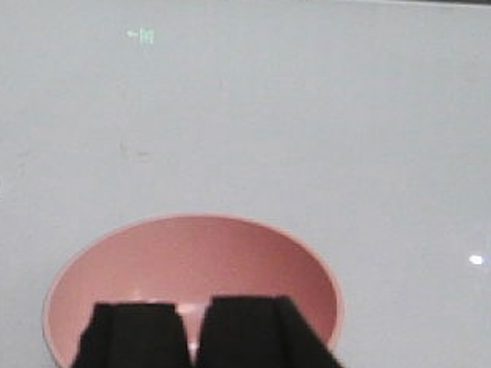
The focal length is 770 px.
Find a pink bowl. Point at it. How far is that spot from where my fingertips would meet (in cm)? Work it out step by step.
Where the fingertips would meet: pixel (194, 359), depth ≈ 11.7 cm
Pink bowl: pixel (181, 260), depth ≈ 41.2 cm
Ahead = object depth − fingertip depth = 41.2 − 11.7 = 29.5 cm
Right of the fingertips ≈ 0.1 cm
Down from the fingertips ≈ 2.8 cm
Total distance = √(ahead² + right² + down²) = √(29.5² + 0.1² + 2.8²) = 29.6 cm
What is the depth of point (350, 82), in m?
0.683
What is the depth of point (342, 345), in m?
0.400
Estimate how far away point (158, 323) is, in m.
0.103
